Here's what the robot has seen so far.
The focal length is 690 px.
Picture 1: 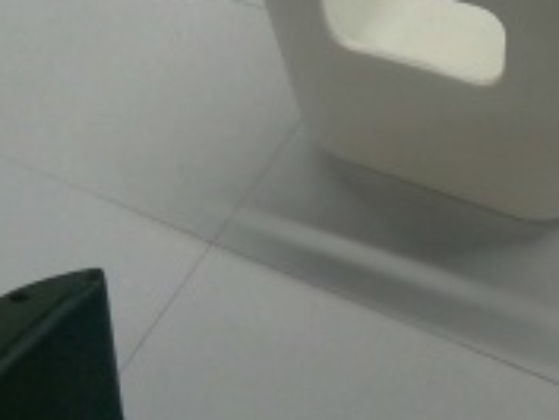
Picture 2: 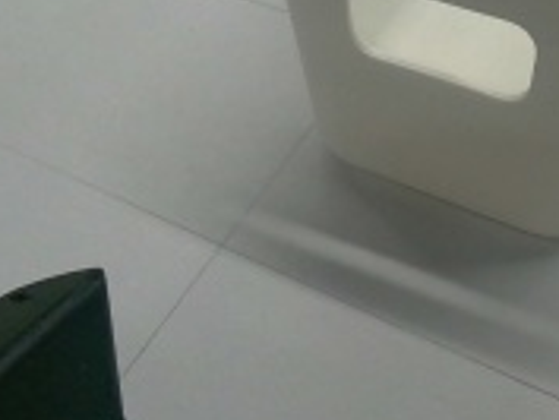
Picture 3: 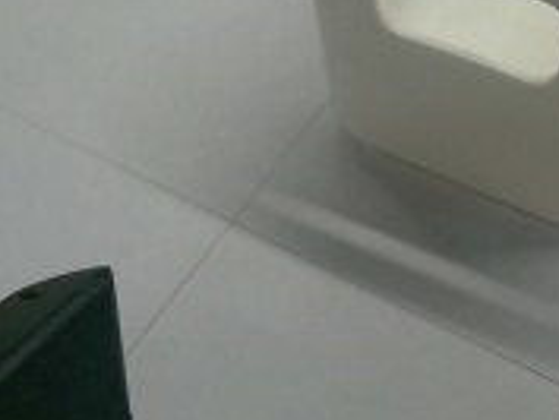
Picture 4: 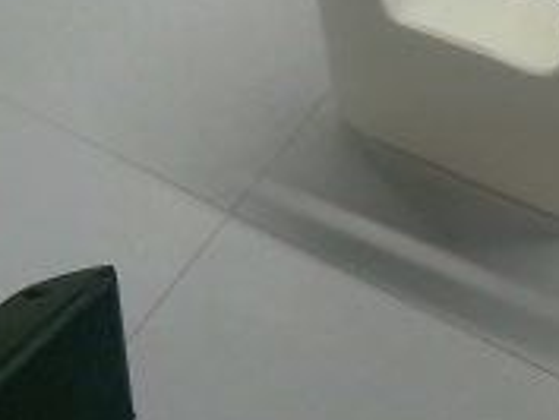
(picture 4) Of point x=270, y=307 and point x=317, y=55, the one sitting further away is point x=317, y=55.
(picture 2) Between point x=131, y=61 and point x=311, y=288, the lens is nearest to point x=311, y=288.
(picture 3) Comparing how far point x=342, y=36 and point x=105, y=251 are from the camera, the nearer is point x=342, y=36.
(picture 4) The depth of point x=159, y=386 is 0.168 meters.
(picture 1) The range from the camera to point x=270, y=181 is 0.210 meters.
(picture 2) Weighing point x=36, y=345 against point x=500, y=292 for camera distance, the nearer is point x=36, y=345.
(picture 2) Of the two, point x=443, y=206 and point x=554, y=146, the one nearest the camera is point x=554, y=146.
